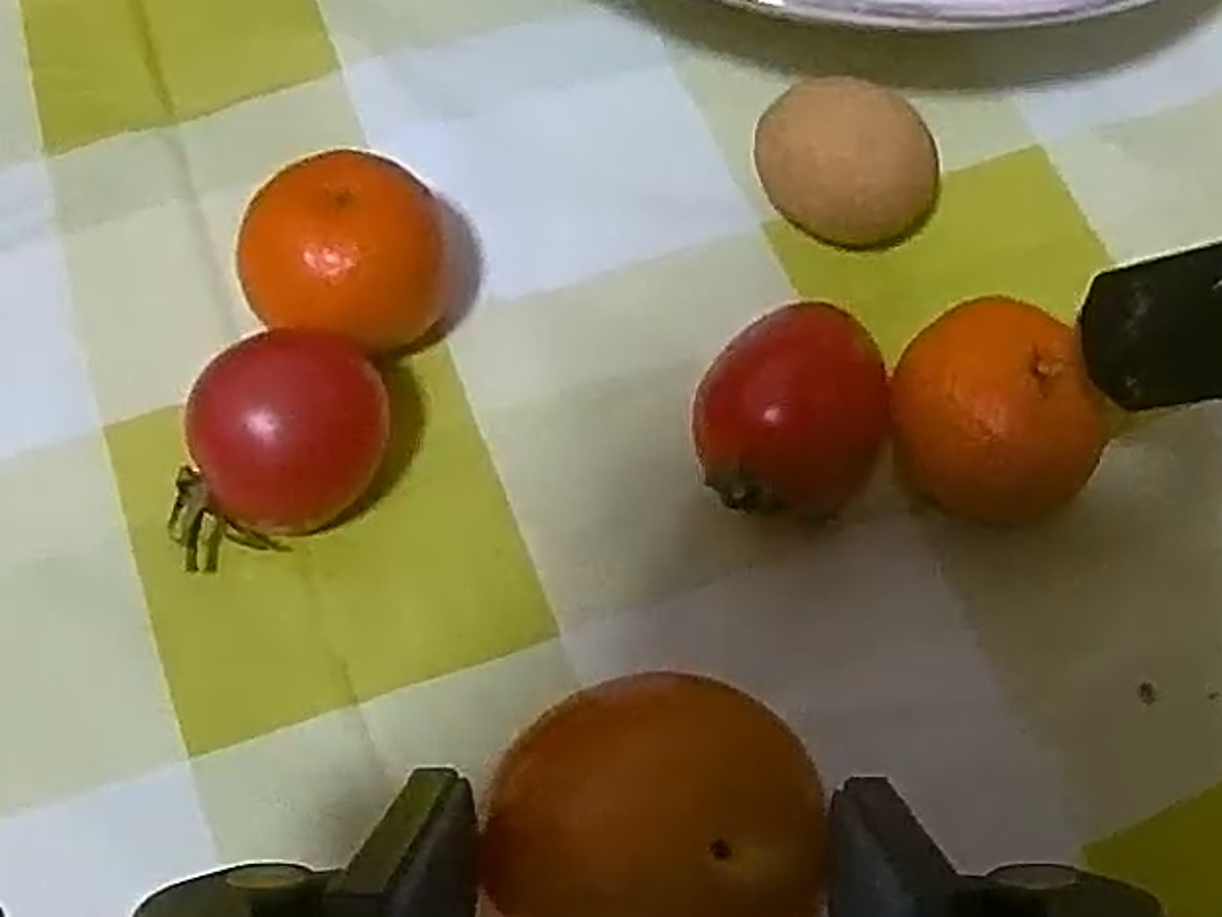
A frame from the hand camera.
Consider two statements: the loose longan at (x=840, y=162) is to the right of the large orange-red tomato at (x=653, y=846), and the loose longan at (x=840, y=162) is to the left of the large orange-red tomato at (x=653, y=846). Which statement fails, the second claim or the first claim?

The second claim.

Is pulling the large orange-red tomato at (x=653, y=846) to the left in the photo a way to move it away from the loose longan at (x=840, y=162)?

Yes.

